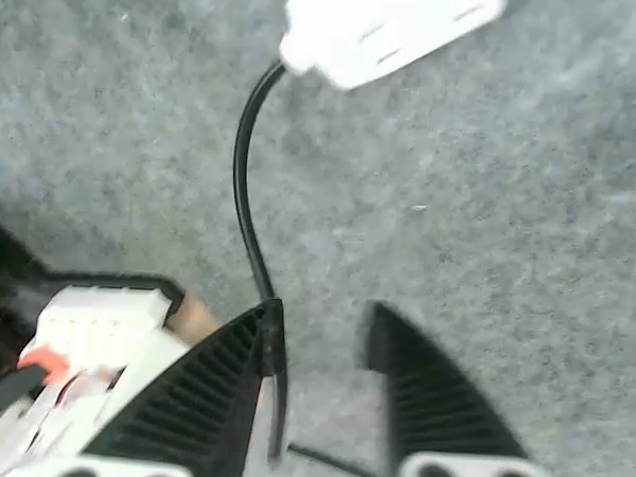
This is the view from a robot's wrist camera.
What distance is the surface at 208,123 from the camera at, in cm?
The surface at 208,123 appears at a camera distance of 17.0 centimetres.

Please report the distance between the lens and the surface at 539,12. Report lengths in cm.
The distance between the lens and the surface at 539,12 is 13.5 centimetres.

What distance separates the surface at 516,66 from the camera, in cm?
Looking through the camera, the surface at 516,66 is about 14.3 centimetres away.

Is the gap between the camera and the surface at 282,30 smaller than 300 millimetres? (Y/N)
Y

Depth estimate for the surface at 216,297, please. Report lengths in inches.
The camera is separated from the surface at 216,297 by 8.7 inches.

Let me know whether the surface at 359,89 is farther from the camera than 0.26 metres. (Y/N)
N

